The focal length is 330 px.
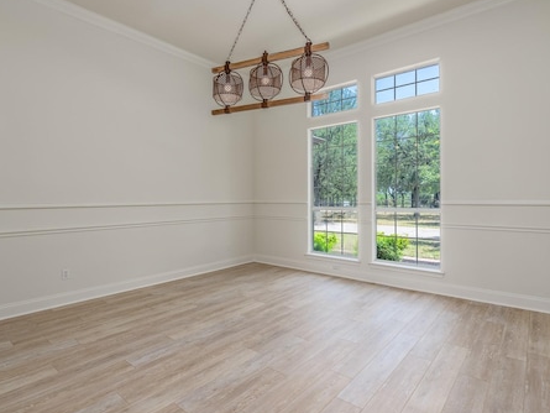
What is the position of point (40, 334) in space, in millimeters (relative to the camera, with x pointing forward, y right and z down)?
(2879, -2067, 1122)

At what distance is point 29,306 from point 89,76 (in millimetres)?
2616

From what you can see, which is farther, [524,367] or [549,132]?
[549,132]

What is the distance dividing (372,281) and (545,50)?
3.18 m

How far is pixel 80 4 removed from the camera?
11.8 feet

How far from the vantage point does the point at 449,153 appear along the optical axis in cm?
399

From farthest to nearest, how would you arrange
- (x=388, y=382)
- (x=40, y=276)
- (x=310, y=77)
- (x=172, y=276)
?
(x=172, y=276), (x=40, y=276), (x=310, y=77), (x=388, y=382)

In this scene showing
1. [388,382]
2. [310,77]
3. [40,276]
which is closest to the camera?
[388,382]

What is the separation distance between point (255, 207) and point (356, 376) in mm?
4004

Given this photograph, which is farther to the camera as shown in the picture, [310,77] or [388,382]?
[310,77]

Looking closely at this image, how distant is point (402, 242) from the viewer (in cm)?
446

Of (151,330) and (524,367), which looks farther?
(151,330)

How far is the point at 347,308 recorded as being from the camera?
3.59 meters

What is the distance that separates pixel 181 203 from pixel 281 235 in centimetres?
177

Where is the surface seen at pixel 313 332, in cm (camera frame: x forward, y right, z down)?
(300, 33, 111)

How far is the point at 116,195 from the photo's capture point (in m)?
4.11

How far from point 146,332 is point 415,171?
11.8 ft

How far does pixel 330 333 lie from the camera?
298 cm

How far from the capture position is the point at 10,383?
215cm

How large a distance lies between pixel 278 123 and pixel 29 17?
3.50 m

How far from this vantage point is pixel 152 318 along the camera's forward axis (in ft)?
10.8

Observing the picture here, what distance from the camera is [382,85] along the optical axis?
14.8 feet

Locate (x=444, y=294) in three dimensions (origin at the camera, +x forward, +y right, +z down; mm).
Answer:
(4040, 2000, 1044)
